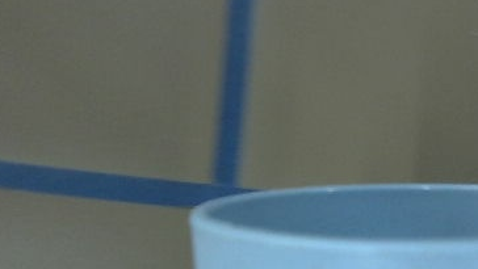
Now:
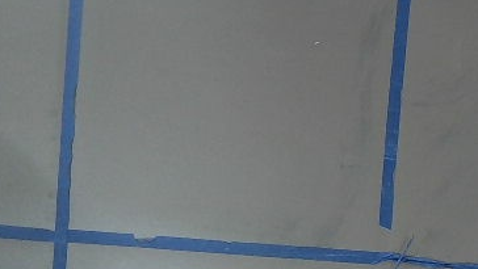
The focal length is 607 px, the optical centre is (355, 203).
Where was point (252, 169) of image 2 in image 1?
out of view
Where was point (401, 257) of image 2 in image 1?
out of view
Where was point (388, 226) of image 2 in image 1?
out of view
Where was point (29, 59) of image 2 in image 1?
out of view
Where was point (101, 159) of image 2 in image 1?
out of view
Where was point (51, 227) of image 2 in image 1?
out of view
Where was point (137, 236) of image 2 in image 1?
out of view
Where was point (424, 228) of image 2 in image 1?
out of view
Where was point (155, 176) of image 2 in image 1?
out of view
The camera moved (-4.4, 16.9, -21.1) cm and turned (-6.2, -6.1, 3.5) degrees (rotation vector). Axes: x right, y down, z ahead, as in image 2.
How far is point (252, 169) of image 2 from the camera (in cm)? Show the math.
Match in image 1: out of view, so can't triangulate
Depth by eye ≈ 46.4 cm
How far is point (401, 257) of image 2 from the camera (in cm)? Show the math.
Match in image 1: out of view, so can't triangulate
Depth by eye ≈ 47.1 cm
